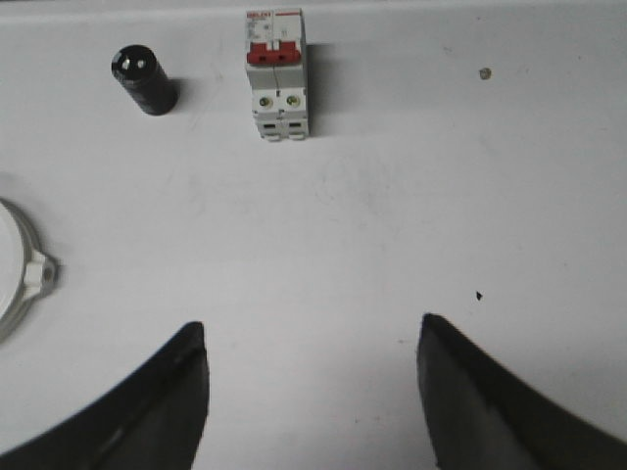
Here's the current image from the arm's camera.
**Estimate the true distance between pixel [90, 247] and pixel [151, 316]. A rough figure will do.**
7 cm

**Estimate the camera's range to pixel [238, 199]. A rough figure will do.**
34 cm

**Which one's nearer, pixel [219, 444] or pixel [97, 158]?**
pixel [219, 444]

